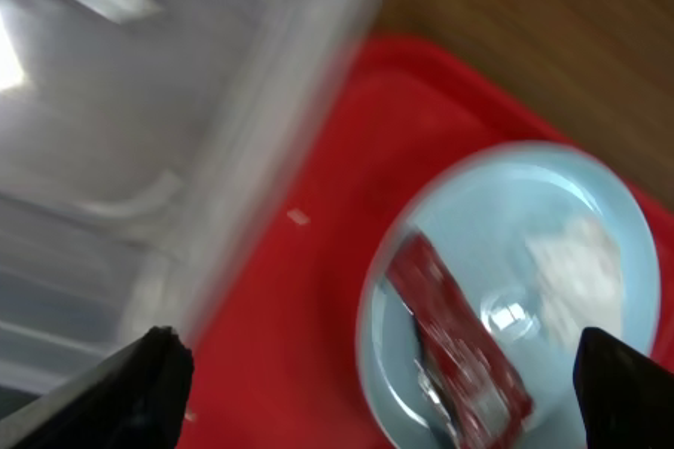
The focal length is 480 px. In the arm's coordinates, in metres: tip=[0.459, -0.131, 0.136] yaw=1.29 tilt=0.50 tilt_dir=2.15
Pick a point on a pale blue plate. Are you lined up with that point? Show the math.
Pale blue plate: at (509, 195)
Spot straight below the gripper: (280, 229)
Gap right in the picture ≈ 0.124 m
Gap up in the picture ≈ 0.014 m
Picture right, in the arm's axes = (cos(yaw), sin(yaw)) = (cos(1.29), sin(1.29)) = (0.277, 0.961)
Picture up, in the arm's axes = (-sin(yaw), cos(yaw)) = (-0.961, 0.277)
Move = gap right × picture right + gap up × picture up = 0.124 × (0.277, 0.961) + 0.014 × (-0.961, 0.277) = (0.021, 0.123) m
Target = tip + move = (0.459, -0.131) + (0.021, 0.123) = (0.480, -0.008) m
Length of the move = √(0.021² + 0.123²) = 0.125 m
Lined up (within 0.02 m)? 0.125 ≥ 0.02, so no
